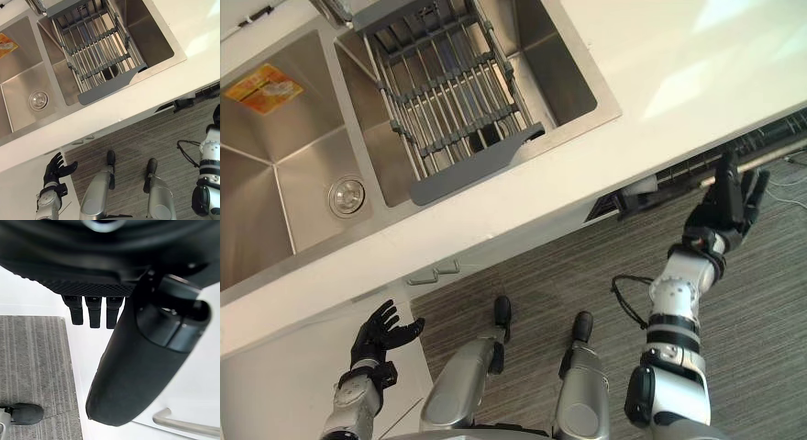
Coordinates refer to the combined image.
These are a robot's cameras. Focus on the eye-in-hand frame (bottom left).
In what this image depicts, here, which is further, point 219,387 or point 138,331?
point 219,387

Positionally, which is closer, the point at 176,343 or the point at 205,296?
the point at 176,343

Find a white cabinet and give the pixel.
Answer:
(8, 275)

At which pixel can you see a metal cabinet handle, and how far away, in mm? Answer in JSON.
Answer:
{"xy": [191, 426], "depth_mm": 139}

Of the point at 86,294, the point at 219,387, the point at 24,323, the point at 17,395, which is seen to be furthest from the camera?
the point at 24,323

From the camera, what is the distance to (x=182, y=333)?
4.1 centimetres

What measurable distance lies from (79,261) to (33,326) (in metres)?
0.640

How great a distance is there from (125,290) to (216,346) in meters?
0.126

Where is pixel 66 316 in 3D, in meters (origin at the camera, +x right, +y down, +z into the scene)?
(-0.207, -0.065, 0.651)

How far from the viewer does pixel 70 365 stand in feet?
2.004

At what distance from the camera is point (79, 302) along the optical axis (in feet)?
0.410

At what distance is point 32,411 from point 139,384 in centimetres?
58.2

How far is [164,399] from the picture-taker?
7.79 inches

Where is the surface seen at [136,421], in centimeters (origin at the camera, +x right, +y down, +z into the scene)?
(5.0, 17.1, 25.1)

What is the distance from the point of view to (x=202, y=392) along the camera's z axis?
0.506 ft

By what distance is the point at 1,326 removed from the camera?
1.782 feet

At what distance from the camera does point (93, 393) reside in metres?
0.067

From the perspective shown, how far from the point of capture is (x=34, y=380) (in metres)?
0.530
